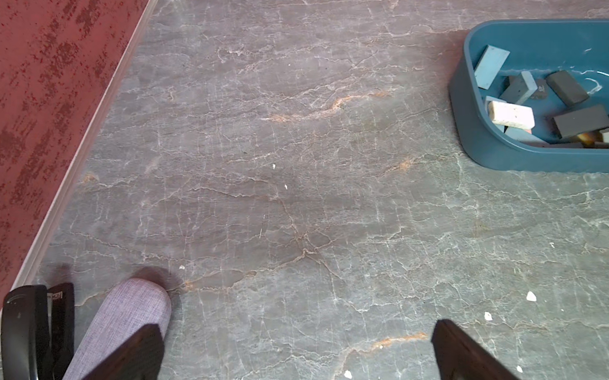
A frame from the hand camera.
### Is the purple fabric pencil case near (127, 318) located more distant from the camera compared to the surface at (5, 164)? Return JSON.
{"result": false}

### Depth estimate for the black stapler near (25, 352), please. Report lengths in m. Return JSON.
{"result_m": 0.226}

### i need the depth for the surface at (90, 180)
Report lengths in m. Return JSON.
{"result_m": 0.325}

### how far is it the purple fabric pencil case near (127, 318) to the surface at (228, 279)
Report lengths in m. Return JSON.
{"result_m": 0.090}

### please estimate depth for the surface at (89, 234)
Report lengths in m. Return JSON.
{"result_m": 0.303}

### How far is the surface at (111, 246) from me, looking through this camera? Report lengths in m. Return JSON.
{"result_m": 0.299}

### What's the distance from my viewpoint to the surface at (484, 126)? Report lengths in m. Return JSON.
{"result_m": 0.280}

